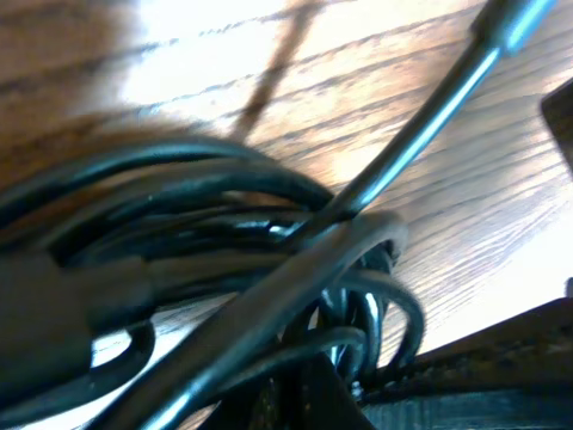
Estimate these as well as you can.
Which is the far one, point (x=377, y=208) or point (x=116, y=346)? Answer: point (x=377, y=208)
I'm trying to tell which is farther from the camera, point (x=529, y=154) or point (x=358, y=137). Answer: point (x=529, y=154)
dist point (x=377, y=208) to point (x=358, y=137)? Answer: 0.025 metres
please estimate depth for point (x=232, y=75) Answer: 0.070 metres
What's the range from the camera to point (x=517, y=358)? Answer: 0.089 metres
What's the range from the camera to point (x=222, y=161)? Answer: 0.072 metres
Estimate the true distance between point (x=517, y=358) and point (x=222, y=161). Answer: 0.081 metres
